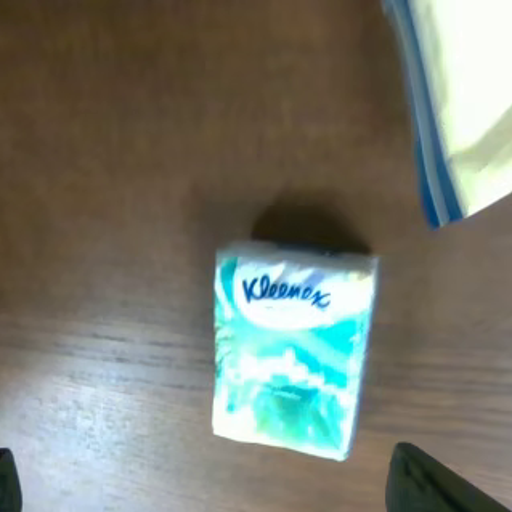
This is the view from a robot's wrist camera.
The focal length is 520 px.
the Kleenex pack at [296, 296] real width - 5 centimeters
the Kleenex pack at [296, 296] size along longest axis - 7 centimeters
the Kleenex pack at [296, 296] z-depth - 17 centimeters
